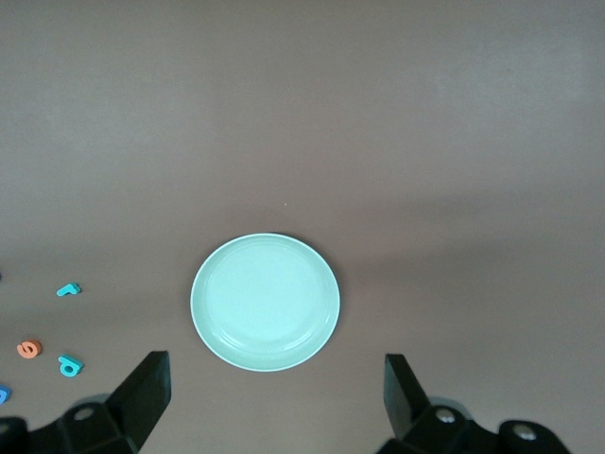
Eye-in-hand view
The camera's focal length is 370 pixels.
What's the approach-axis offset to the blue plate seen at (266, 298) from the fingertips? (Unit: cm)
34

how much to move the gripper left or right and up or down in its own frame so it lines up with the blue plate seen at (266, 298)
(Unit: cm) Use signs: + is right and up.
-4, -8

